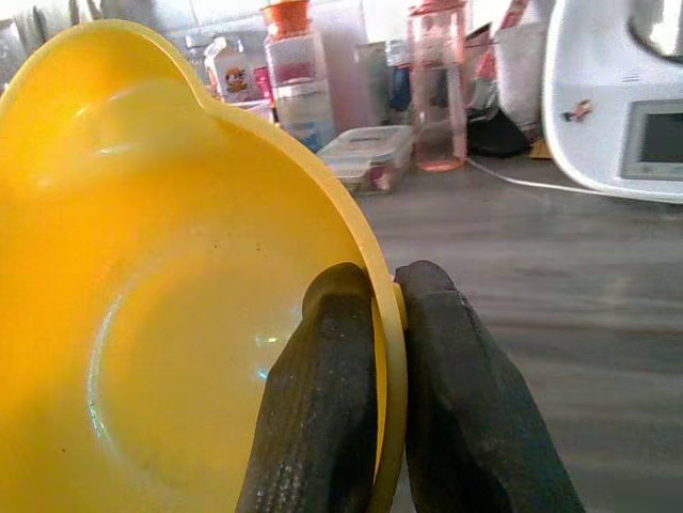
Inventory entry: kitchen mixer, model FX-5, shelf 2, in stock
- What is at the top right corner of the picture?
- A white appliance with a dark display
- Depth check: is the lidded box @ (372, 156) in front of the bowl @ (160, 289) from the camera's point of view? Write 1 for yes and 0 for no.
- 0
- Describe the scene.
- A gripper with two dark fingers pinches the rim of a yellow plastic bowl above a grey counter. Behind it are bottles, a clear container with a lid and other clutter near a tiled wall. A white appliance with a display stands on the right.
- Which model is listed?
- FX-5
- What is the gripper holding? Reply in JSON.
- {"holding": "yellow bowl"}
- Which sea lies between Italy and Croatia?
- The Adriatic Sea lies between Italy and Croatia.
